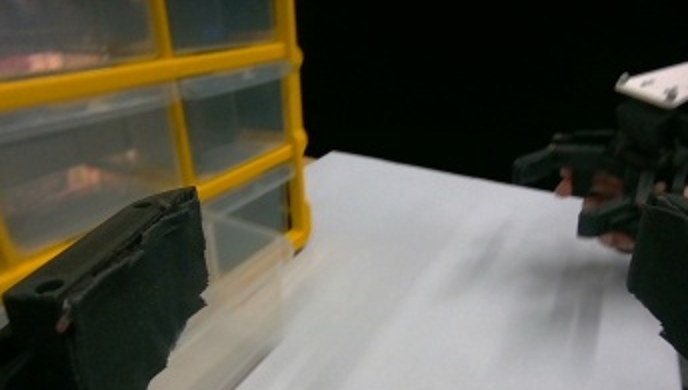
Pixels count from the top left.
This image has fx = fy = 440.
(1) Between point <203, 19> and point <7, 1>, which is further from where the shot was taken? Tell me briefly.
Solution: Of point <7, 1> and point <203, 19>, the one sitting further away is point <203, 19>.
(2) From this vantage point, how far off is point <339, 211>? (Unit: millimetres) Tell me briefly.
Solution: The camera sees point <339, 211> at a depth of 561 mm.
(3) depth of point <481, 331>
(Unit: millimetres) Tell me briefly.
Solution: From the viewpoint of this photo, point <481, 331> is 360 mm away.
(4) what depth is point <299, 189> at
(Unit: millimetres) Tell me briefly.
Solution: Point <299, 189> is at a depth of 452 mm.
